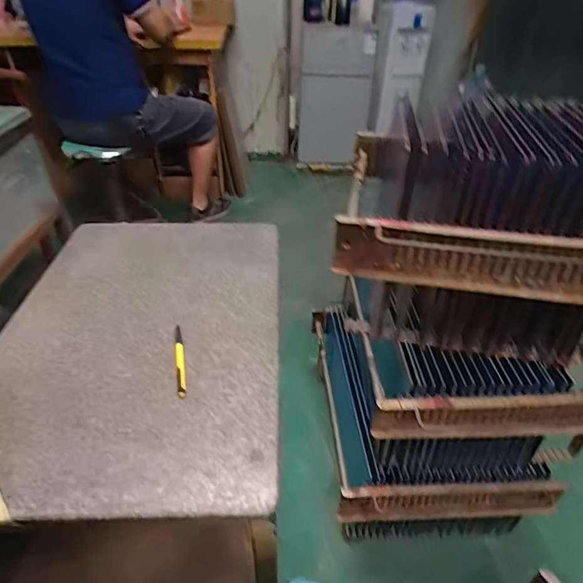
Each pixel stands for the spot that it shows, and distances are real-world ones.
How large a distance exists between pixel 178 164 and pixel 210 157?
0.688 feet

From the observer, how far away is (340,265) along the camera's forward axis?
1.977 ft

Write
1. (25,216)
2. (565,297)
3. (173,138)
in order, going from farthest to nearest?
(173,138), (25,216), (565,297)

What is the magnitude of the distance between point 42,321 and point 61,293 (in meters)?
0.068

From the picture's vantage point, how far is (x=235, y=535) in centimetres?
75.6

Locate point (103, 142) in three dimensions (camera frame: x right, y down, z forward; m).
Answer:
(-0.617, -0.489, 1.425)

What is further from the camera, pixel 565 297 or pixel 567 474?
pixel 567 474

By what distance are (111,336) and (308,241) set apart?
45.07 inches

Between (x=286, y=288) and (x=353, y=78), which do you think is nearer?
(x=286, y=288)

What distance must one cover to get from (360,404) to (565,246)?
20.17 inches

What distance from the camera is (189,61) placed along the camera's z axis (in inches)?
69.77

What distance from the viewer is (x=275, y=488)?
1.545 ft

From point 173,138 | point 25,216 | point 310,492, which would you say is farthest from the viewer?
point 173,138

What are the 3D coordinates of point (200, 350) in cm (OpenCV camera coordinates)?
(-13.2, 8.6, 62.9)

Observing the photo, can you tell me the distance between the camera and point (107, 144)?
57.46 inches

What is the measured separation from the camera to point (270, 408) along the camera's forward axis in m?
0.557

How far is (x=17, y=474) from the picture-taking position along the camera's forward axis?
0.479 meters

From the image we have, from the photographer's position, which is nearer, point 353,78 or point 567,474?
point 567,474

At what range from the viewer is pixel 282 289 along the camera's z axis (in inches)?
70.39

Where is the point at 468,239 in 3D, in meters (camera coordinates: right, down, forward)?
(0.216, -0.064, 0.529)

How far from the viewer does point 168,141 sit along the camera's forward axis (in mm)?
1505

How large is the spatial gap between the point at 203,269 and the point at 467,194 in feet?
1.528

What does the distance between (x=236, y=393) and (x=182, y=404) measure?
70 millimetres
